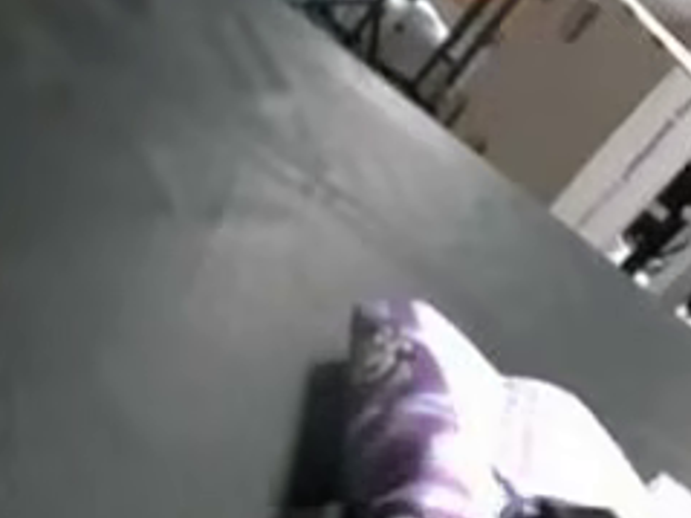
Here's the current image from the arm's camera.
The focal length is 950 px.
Could you tell me how far apart the point at (102, 366) and the point at (409, 250) really are? Measure in centimetres. -> 19.2 cm
Can you tell if the point at (409, 250) is closer to the camera than the point at (169, 198)? Reply YES or NO. -> NO
Where along the depth axis is the point at (36, 371), counting from the camera? Measure in centimetres. -> 20.6 cm
Does the point at (24, 458) appear deeper in the image than the point at (169, 137)? Reply YES or NO. -> NO
